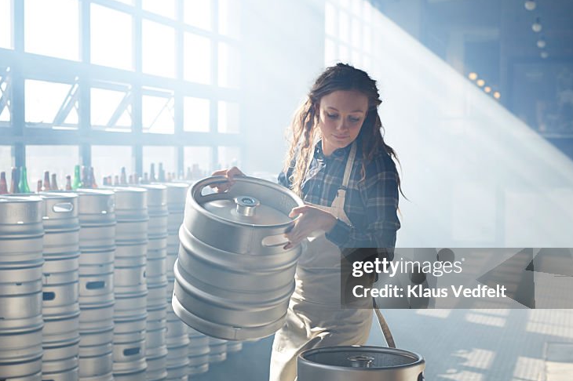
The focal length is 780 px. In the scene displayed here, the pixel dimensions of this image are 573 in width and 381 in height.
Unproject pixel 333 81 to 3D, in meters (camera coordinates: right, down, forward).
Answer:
(0.13, -0.31, 2.20)

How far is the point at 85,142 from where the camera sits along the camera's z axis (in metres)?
4.67

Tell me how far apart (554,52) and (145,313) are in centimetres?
924

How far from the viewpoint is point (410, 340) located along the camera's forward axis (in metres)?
5.82

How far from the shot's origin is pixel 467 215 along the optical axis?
12969 millimetres

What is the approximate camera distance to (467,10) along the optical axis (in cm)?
1322

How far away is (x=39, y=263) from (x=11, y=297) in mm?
175

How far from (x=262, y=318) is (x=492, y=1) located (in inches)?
485

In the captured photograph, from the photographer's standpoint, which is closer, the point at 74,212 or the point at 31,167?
the point at 74,212

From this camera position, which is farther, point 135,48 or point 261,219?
point 135,48

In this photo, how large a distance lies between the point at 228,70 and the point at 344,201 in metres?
4.92

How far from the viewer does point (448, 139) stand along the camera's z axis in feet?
43.1

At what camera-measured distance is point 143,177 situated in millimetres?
5280

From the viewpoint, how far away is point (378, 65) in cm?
1246

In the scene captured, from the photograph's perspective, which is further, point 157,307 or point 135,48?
point 135,48

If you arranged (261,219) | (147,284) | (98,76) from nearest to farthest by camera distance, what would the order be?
(261,219), (147,284), (98,76)

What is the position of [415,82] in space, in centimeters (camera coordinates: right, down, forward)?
(222, -186, 1343)

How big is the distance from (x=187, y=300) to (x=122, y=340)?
1937 millimetres

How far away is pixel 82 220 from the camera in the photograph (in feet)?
11.6

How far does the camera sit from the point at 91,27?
190 inches

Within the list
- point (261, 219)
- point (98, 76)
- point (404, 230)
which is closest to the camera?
point (261, 219)

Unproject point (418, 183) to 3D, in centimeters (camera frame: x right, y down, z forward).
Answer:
(225, -11, 1329)

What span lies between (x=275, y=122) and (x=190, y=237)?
5462 mm
